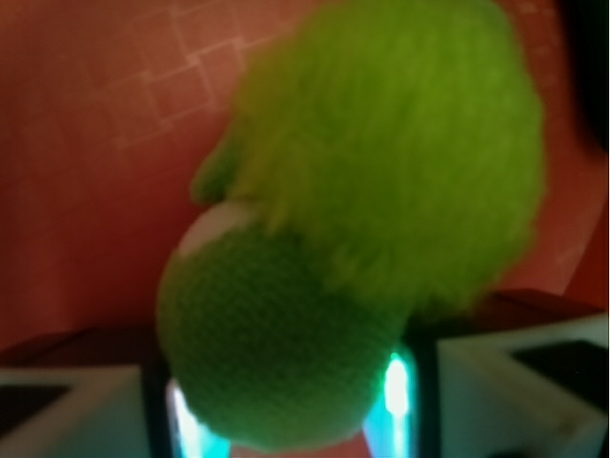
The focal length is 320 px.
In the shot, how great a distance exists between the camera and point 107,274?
64mm

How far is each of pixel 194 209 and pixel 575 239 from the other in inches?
3.68

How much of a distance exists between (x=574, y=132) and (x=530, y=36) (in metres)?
0.025

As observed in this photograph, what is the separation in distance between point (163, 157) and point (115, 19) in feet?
0.088

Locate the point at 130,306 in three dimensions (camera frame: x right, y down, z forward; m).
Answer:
(-0.034, 0.016, 0.066)

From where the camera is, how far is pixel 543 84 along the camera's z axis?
0.064 metres

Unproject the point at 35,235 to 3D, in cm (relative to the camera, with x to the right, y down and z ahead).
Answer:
(-5.1, 0.0, 6.0)

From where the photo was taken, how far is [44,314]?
64mm

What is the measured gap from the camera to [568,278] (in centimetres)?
7.7

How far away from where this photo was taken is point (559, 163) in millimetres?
69

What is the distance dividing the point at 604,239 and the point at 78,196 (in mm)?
125

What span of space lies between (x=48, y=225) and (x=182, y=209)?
27 millimetres

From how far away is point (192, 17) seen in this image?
56mm

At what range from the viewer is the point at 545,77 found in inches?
2.52

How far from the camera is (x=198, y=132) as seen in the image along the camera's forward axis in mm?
61

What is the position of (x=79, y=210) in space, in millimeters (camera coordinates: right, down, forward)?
(-42, -5, 61)

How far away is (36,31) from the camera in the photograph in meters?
0.052

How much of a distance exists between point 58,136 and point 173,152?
0.022 m
